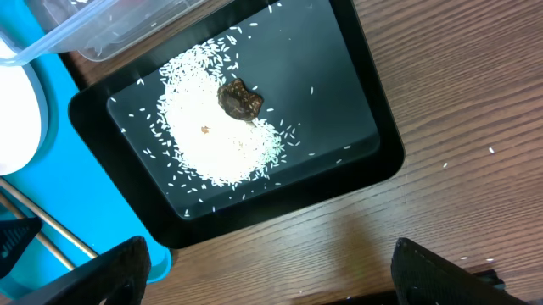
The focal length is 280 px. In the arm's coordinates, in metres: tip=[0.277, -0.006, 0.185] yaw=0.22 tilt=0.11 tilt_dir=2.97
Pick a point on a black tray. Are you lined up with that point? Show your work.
Black tray: at (302, 53)
Spot straight below the gripper: (290, 114)
Gap right in the picture ≈ 0.010 m
Gap up in the picture ≈ 0.056 m
Picture right, in the arm's axes = (cos(yaw), sin(yaw)) = (cos(0.22), sin(0.22)) = (0.976, 0.218)
Picture up, in the arm's axes = (-sin(yaw), cos(yaw)) = (-0.218, 0.976)
Move = gap right × picture right + gap up × picture up = 0.010 × (0.976, 0.218) + 0.056 × (-0.218, 0.976) = (-0.002, 0.057) m
Target = tip + move = (0.277, -0.006) + (-0.002, 0.057) = (0.275, 0.051) m
Distance to move = √((-0.002)² + 0.057²) = 0.057 m
Lined up (within 0.02 m)? 0.057 ≥ 0.02, so no
